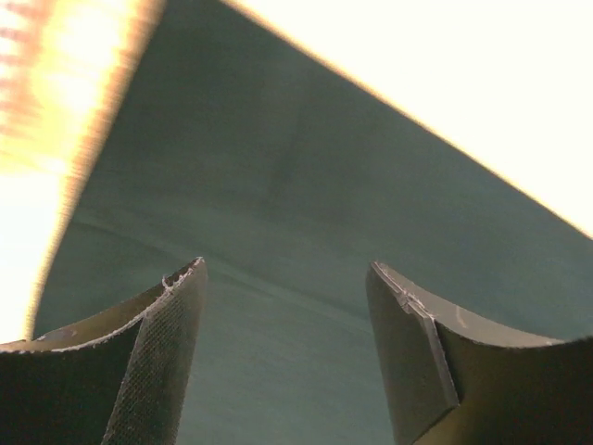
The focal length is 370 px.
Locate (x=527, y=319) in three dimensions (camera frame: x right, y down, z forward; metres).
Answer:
(0.171, 0.070, 0.267)

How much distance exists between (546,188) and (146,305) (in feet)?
0.845

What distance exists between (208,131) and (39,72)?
3.52 inches

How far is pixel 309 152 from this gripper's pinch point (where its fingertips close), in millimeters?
90

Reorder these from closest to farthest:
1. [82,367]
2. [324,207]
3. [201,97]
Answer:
[82,367]
[201,97]
[324,207]

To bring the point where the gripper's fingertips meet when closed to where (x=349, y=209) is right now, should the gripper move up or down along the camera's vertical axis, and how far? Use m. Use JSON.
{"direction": "up", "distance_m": 0.027}

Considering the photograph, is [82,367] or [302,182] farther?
[302,182]

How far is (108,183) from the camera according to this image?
0.668 feet

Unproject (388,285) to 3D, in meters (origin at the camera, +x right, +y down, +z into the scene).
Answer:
(0.030, 0.020, 0.119)

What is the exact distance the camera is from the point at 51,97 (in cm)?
18.9

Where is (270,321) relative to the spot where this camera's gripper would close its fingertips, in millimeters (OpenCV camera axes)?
(-15, 45, 89)

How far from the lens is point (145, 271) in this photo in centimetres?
21.9

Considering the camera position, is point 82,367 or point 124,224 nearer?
point 82,367

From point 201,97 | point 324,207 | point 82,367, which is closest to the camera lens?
point 82,367

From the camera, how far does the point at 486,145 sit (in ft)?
0.751

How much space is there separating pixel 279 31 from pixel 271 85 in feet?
0.094

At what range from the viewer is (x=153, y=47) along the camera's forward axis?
0.190 meters

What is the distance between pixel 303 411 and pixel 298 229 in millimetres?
135

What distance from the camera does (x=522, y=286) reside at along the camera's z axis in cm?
25.9

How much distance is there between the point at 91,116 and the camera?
19.4 cm

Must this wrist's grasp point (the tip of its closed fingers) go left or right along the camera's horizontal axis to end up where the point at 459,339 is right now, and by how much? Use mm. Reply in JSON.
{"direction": "right", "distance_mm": 36}

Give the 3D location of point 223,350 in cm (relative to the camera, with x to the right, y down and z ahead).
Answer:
(-4.9, 8.3, 23.9)

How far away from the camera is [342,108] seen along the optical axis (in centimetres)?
21.1

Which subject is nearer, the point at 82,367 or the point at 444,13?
the point at 82,367

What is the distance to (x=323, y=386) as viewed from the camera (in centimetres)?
25.6

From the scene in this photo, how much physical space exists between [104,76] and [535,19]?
248mm

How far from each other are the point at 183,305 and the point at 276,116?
128mm
